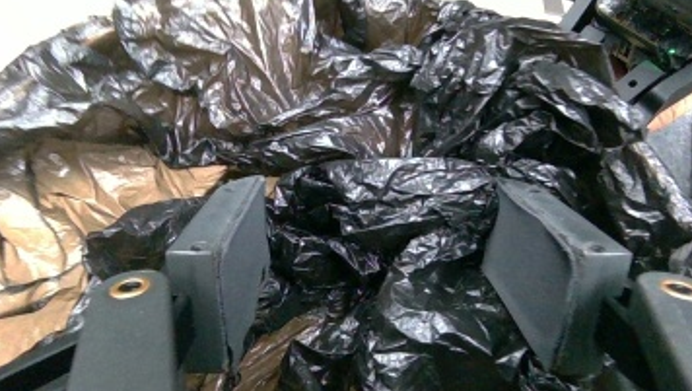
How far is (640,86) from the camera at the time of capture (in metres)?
0.179

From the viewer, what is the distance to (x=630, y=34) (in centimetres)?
18.4

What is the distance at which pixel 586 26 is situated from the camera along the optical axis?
0.642ft

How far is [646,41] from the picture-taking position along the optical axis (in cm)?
18.0

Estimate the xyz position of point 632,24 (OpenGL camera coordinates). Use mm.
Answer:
(125, 75, -182)

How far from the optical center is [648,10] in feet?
0.591

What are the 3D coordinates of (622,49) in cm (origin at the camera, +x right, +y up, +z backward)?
(12.8, 6.7, -19.4)

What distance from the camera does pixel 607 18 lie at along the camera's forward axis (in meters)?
0.188

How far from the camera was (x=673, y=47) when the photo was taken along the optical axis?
0.174 m

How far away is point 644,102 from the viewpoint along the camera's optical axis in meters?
0.181

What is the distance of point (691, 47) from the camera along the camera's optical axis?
0.562ft

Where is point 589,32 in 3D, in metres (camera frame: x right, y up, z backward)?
(0.114, 0.076, -0.195)
